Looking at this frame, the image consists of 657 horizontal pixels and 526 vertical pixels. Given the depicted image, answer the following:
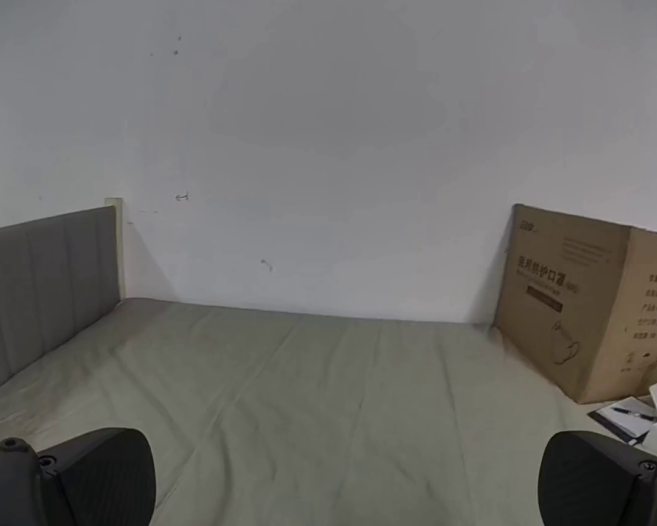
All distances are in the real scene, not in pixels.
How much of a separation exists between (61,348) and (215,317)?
0.521m

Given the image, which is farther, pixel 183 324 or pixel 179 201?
pixel 179 201

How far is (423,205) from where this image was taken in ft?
3.966

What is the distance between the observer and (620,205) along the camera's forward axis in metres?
1.176

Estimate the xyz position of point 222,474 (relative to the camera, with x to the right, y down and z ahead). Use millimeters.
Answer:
(-181, 351, 494)

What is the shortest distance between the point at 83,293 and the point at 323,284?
83.6cm

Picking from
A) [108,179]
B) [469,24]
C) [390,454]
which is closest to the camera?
[390,454]

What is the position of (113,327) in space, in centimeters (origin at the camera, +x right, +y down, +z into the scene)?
(-68.8, 20.2, 96.3)

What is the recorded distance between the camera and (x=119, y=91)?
108.6 cm

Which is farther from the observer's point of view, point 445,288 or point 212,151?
point 445,288

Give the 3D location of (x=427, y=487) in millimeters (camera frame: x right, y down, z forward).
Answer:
(164, 383, 493)

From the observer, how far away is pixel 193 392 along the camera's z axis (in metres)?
0.712

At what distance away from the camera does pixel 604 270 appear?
71.0 cm

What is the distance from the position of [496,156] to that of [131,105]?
4.583 feet

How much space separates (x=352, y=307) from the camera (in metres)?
1.286

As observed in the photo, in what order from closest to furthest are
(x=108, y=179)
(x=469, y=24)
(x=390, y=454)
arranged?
(x=390, y=454) < (x=469, y=24) < (x=108, y=179)

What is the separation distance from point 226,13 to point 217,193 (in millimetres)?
689

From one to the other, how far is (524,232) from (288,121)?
94.0 centimetres

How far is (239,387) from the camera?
758 millimetres

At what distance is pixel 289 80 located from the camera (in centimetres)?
110.3

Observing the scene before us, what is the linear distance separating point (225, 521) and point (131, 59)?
1.466 meters

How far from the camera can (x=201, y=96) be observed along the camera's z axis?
110.7cm

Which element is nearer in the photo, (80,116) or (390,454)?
(390,454)
